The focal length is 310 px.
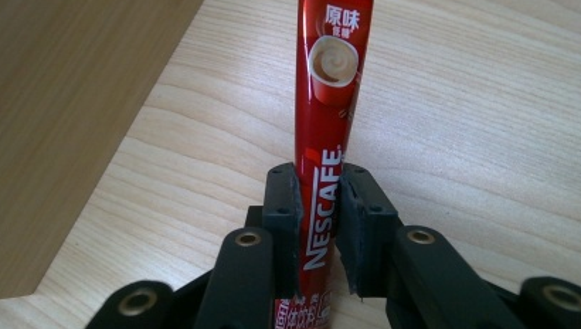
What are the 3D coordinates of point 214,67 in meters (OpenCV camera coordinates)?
(-0.039, -0.050, 0.160)

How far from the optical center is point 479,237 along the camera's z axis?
0.121 meters

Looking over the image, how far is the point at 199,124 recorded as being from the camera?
0.152 m

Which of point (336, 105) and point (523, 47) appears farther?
point (523, 47)

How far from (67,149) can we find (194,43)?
8.2 centimetres

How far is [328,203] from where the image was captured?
8.6 centimetres

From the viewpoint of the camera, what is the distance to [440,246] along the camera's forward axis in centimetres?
6.5

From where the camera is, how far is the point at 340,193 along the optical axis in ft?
0.291

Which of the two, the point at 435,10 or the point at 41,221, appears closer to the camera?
the point at 41,221

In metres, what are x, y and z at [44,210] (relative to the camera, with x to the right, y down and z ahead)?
(-0.104, 0.020, 0.129)

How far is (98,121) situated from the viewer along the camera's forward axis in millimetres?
139

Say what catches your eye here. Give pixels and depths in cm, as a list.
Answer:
- red Nescafe coffee stick (330, 87): 7.4 cm

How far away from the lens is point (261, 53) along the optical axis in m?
0.158

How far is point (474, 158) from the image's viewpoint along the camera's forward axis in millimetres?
130

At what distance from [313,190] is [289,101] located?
0.244 feet

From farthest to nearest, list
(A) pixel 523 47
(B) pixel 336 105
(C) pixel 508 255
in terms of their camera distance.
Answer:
(A) pixel 523 47 > (C) pixel 508 255 > (B) pixel 336 105

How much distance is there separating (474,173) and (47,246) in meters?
0.189

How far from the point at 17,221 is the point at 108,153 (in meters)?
0.044
